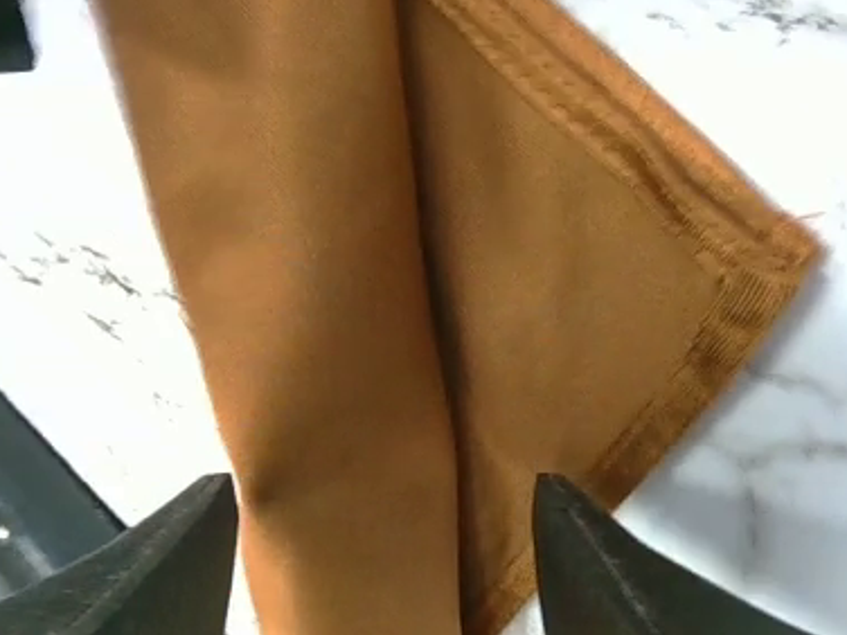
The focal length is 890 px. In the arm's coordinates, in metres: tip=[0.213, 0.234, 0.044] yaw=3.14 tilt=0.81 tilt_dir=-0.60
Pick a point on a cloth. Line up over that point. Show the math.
Cloth: pixel (469, 271)
Spot straight below the gripper: (486, 430)
Error right in the image ≈ -0.003 m
Error up in the image ≈ 0.031 m
Image right, in the arm's axes = (cos(yaw), sin(yaw)) = (cos(3.14), sin(3.14)) = (-1.000, 0.002)
Image up, in the arm's axes = (-sin(yaw), cos(yaw)) = (-0.002, -1.000)
Move = error right × image right + error up × image up = -0.003 × (-1.000, 0.002) + 0.031 × (-0.002, -1.000) = (0.003, -0.031) m
Goal = tip + move = (0.213, 0.234) + (0.003, -0.031) = (0.216, 0.203) m
Length of the move = √(0.003² + (-0.031)²) = 0.031 m
Lined up to begin with (within 0.02 m)? 0.031 ≥ 0.02, so no
